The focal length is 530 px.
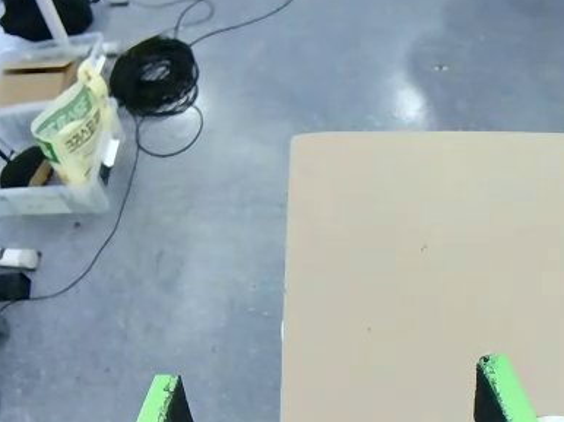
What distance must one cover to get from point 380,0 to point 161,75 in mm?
991

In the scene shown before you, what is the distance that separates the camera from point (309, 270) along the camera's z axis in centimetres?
50.0

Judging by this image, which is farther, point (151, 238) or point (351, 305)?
point (151, 238)

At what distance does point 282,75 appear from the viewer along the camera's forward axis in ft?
6.62

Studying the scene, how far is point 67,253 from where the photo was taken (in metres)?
1.77

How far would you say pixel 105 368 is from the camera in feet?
5.01

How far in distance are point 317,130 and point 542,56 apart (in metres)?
0.98

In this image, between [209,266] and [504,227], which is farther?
[209,266]

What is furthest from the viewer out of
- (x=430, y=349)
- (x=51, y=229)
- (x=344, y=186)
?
(x=51, y=229)

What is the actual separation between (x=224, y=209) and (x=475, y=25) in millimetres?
1291

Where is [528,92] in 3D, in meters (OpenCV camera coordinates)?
(0.908, -0.461, 1.796)

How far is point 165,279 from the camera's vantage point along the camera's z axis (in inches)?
64.75

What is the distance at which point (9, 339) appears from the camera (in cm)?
164.8

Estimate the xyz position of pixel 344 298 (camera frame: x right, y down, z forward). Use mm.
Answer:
(57, 81, 480)

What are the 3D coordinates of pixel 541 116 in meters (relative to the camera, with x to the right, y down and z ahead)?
(0.929, -0.361, 1.733)

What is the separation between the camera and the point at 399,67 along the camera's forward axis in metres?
1.95

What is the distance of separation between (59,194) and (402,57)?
1377 millimetres

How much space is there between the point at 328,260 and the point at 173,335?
115.4cm

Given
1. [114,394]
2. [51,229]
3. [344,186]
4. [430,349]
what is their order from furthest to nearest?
[51,229] → [114,394] → [344,186] → [430,349]

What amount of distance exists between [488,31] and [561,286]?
1.85m

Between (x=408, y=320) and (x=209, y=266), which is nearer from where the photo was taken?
(x=408, y=320)

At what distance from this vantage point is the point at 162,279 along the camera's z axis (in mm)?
1646

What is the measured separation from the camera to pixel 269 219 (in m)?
1.69
